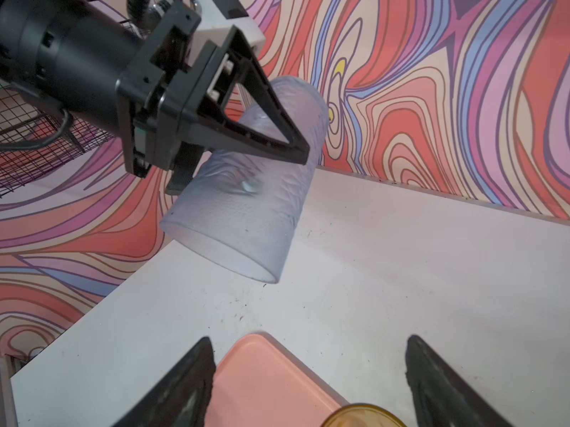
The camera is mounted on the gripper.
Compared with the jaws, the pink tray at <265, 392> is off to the left.
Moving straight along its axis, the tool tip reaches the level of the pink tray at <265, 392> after 4.8 inches.
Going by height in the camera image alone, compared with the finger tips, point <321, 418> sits lower.
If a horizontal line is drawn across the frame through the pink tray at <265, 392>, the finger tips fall above it.
